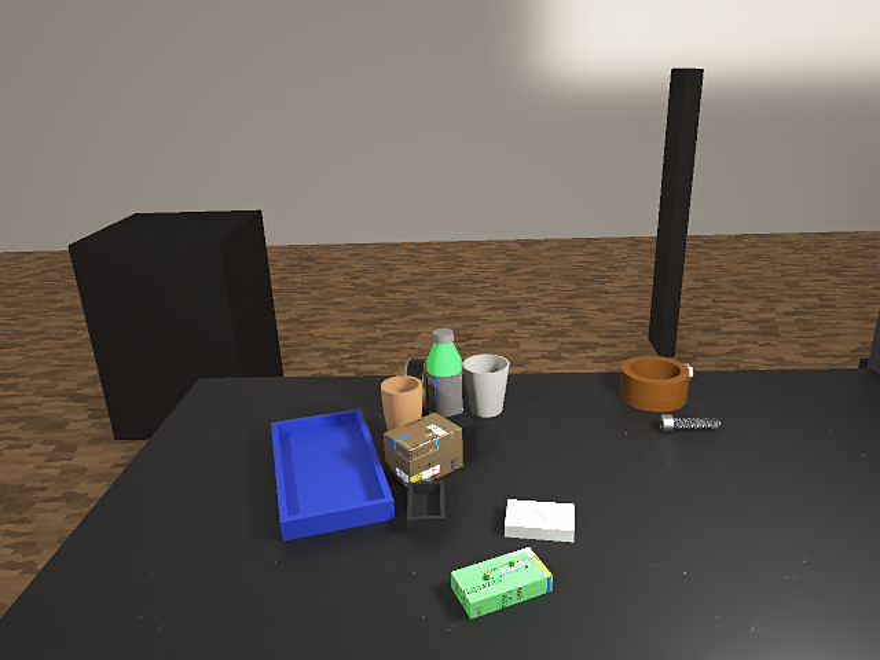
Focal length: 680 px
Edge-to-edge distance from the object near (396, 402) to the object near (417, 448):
0.02 m
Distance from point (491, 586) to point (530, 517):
0.13 m
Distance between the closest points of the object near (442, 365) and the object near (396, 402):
0.03 m
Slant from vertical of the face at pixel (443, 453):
0°
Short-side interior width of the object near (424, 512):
0.03 m
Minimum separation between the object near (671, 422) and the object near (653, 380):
0.04 m
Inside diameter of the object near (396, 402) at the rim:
0.05 m
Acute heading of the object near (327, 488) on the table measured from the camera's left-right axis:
75°
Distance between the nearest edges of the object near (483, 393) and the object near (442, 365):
0.01 m
